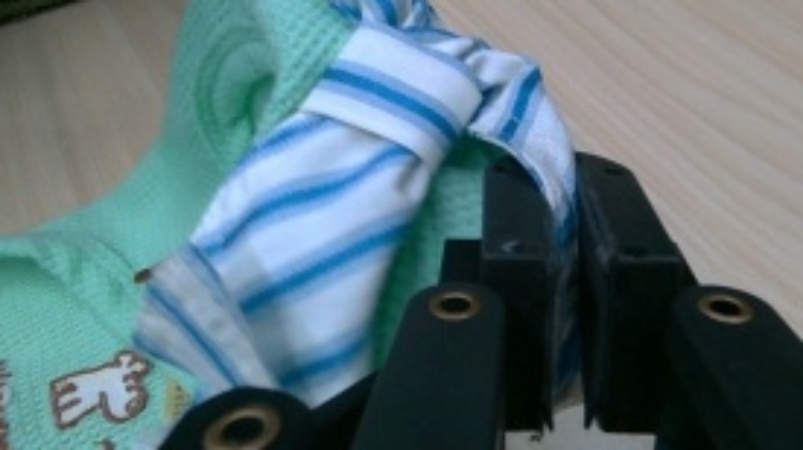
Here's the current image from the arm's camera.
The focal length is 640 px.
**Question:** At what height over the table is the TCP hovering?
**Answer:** Roughly 86mm

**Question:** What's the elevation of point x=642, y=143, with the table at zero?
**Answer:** Roughly 0mm

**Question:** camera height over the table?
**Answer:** Roughly 175mm

